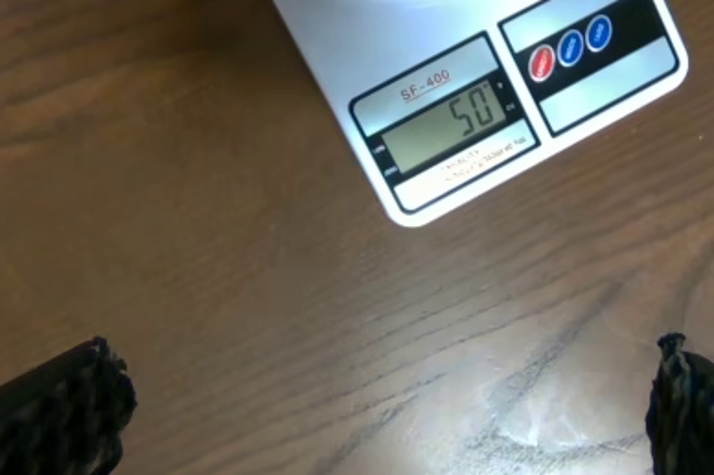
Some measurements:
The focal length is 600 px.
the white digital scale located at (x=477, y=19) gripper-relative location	right: 1 inch / up: 1 inch / forward: 7 inches
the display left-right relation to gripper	right
